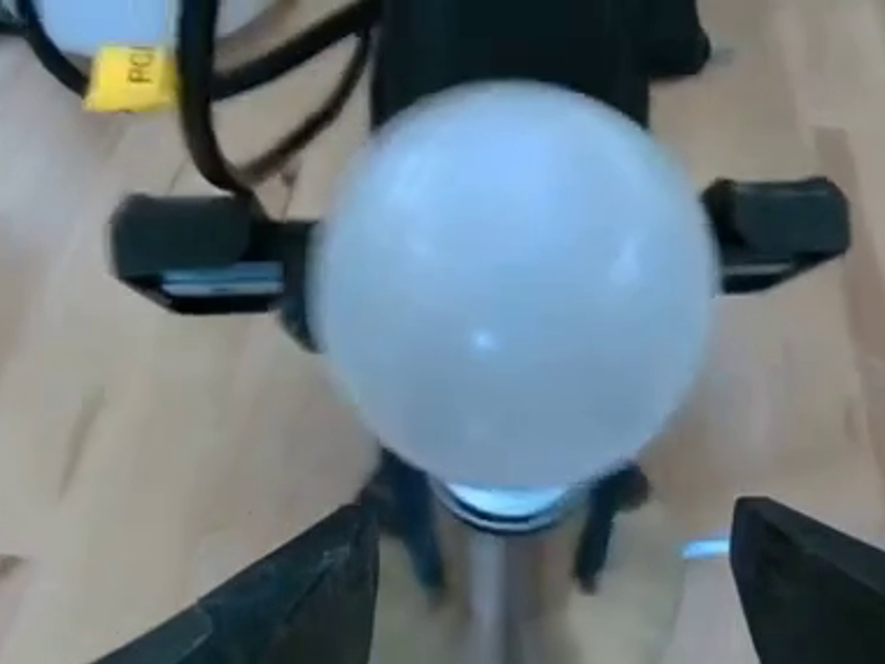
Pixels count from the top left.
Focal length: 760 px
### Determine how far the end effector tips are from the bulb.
The bulb is 44 millimetres away.

